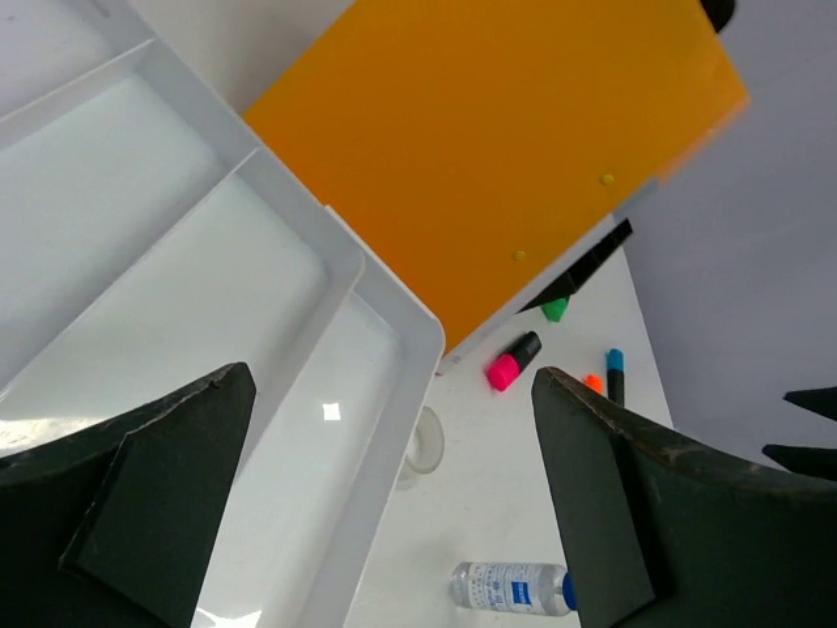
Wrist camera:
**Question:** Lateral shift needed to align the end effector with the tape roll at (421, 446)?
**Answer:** 15 mm to the right

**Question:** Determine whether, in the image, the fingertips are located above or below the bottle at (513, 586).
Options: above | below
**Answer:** above

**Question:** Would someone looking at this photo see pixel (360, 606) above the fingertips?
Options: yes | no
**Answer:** no

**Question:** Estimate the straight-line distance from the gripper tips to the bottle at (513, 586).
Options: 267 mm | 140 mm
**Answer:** 267 mm

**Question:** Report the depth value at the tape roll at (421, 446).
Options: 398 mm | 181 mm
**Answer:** 398 mm

